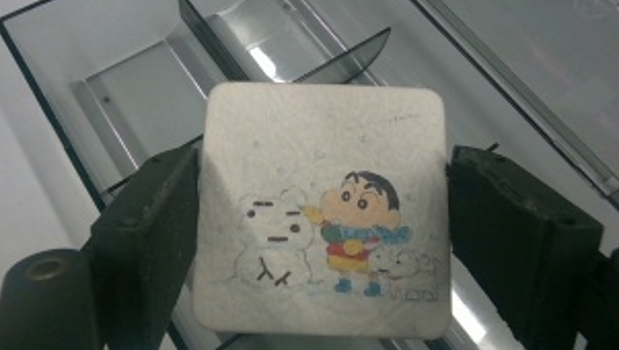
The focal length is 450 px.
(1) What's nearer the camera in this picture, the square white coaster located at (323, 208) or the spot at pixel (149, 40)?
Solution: square white coaster located at (323, 208)
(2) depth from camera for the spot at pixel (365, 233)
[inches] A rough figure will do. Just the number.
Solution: 4
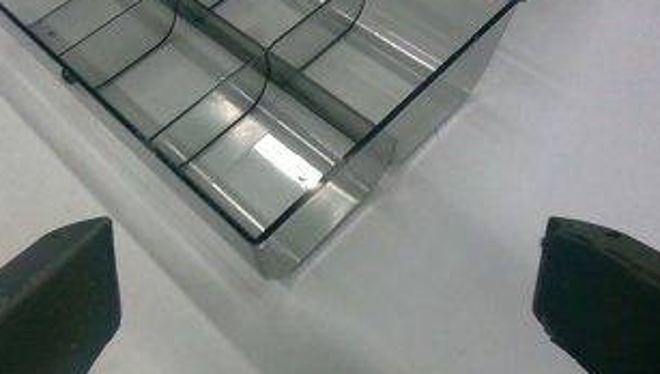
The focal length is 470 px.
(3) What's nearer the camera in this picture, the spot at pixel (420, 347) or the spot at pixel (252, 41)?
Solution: spot at pixel (420, 347)
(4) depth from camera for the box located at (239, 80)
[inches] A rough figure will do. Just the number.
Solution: 8
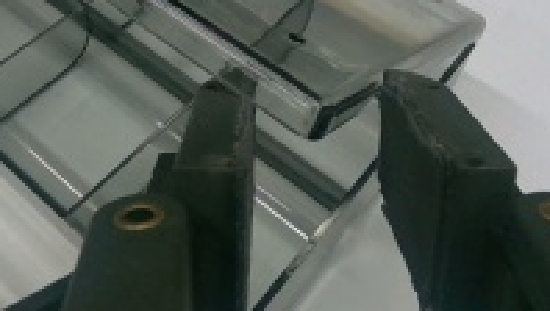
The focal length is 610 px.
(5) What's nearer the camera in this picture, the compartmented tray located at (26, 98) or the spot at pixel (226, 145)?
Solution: spot at pixel (226, 145)
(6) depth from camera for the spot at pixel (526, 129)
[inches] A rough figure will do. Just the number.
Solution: 9
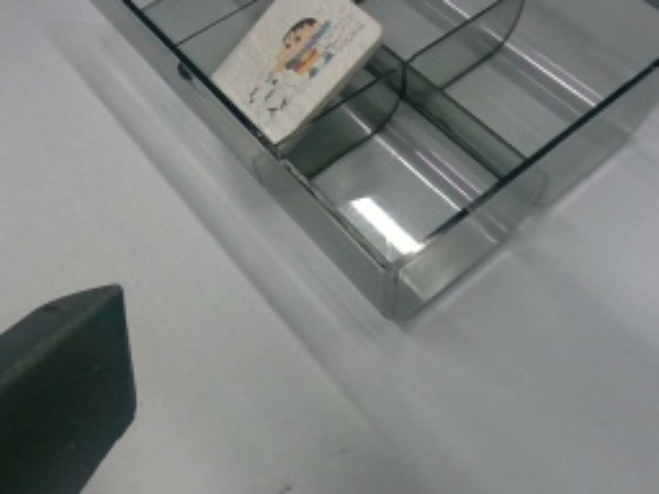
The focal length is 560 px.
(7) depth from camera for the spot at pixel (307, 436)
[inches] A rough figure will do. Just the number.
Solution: 6
